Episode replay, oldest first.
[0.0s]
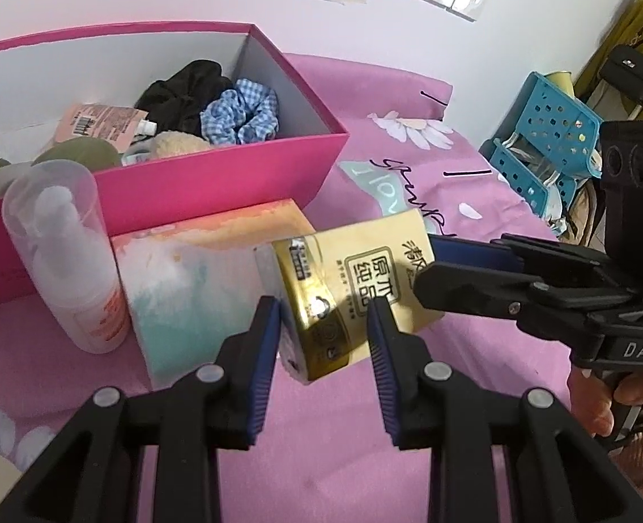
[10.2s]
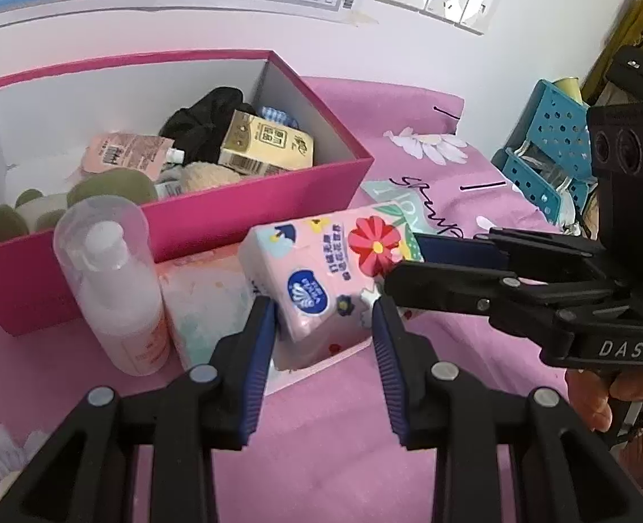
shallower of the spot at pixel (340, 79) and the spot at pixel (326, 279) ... The spot at pixel (326, 279).
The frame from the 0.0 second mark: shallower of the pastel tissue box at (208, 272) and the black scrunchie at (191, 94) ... The pastel tissue box.
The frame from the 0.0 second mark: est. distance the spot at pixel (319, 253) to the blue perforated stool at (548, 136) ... 854 mm.
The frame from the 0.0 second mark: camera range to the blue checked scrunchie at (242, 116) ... 267 mm.
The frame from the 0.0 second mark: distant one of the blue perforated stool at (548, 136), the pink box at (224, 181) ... The blue perforated stool.
